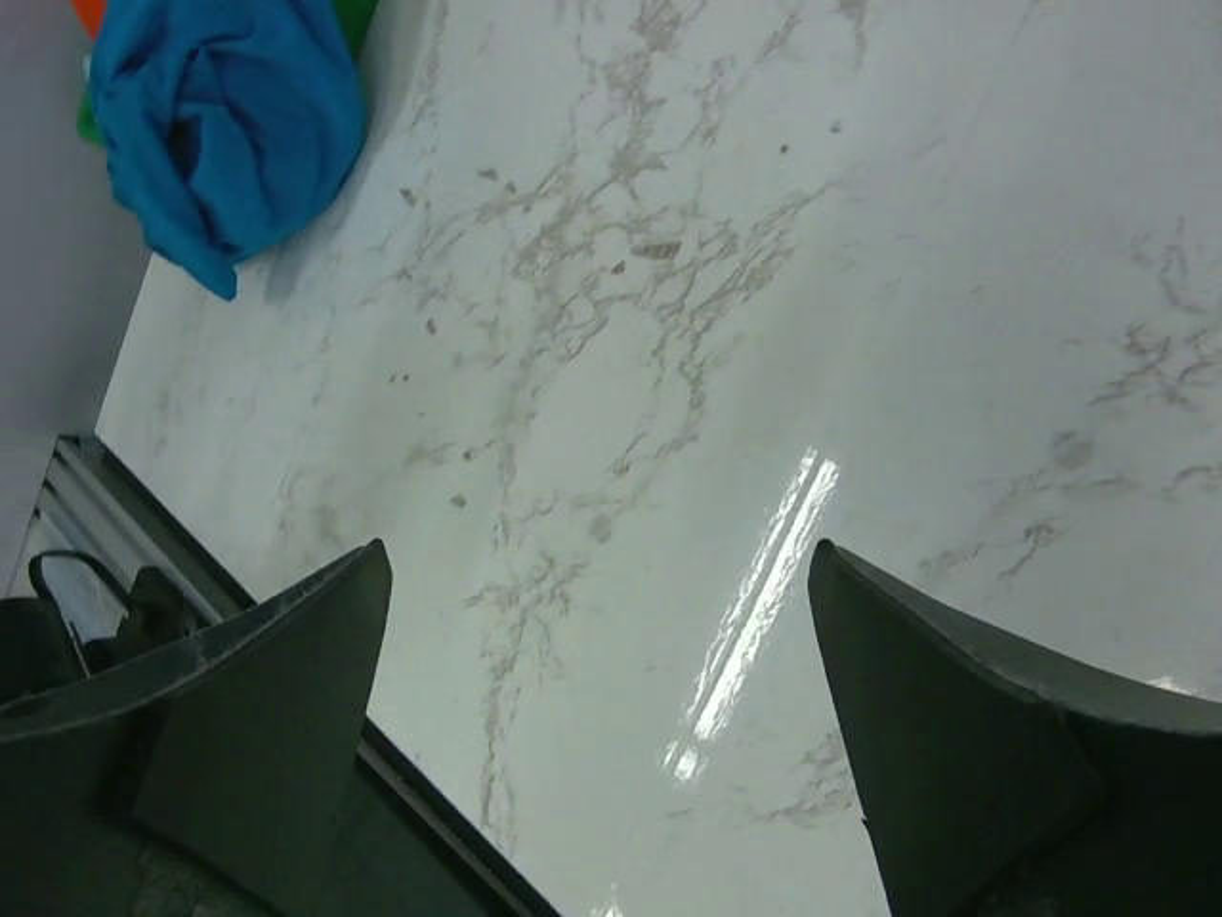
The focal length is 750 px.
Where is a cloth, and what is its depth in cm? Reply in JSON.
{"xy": [226, 100], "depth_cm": 42.0}
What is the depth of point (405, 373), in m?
0.44
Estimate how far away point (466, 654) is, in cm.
39.1
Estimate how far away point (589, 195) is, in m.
0.38
